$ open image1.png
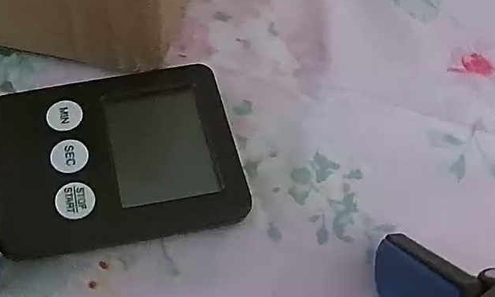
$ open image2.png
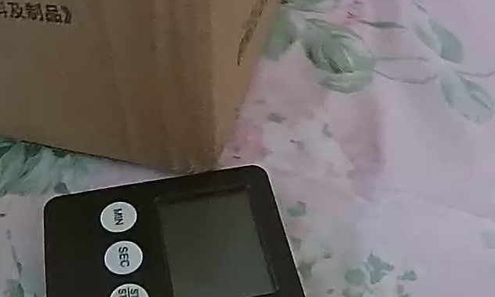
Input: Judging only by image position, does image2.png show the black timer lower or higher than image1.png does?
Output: lower
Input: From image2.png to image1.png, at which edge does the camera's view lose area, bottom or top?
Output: top
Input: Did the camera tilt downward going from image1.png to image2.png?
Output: no
